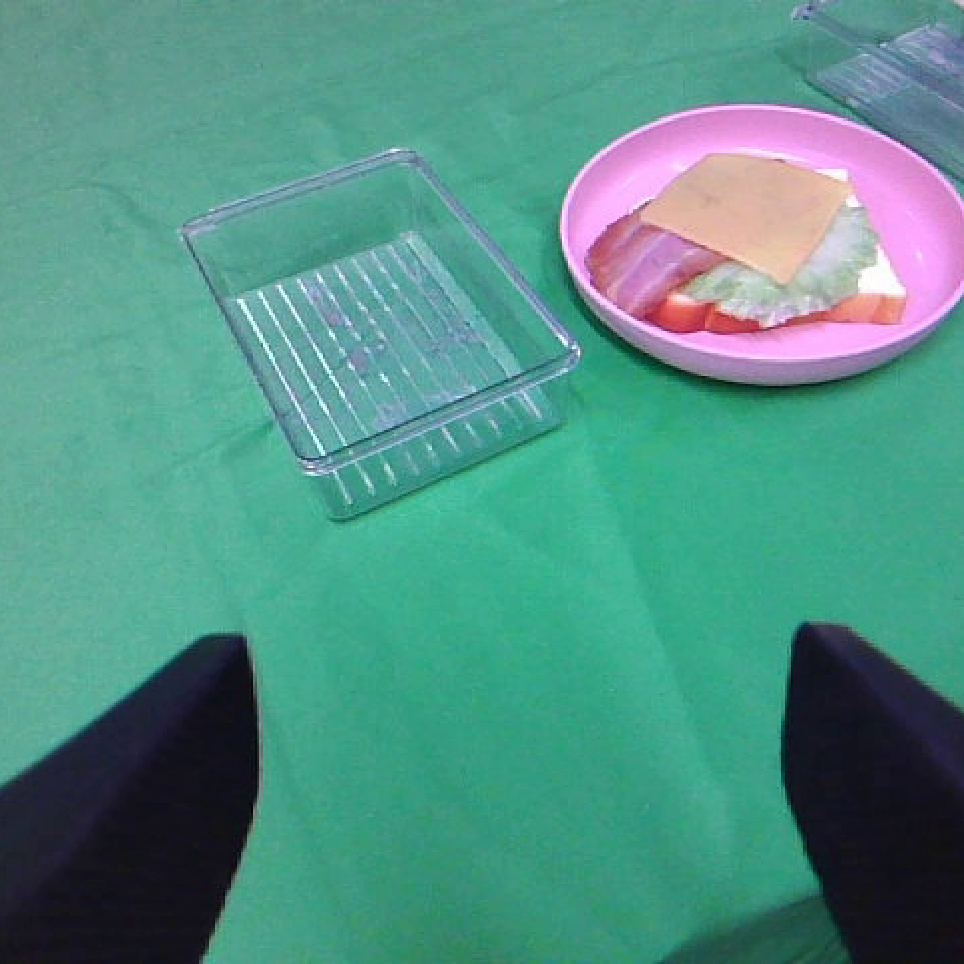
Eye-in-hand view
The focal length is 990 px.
> Distance, please: fingertips to the bacon. Answer in a sentence.
Right now, the bacon is 40.7 centimeters from the gripper tips.
> What left-right shift would put the TCP in line with the sandwich near [754, 242]? Answer in a sentence.
The side offset from the fingertips to the sandwich near [754, 242] works out to 12.6 centimeters to the right.
> The sandwich near [754, 242]: still ahead of the fingertips after they advance 27 centimeters in the direction they face?
yes
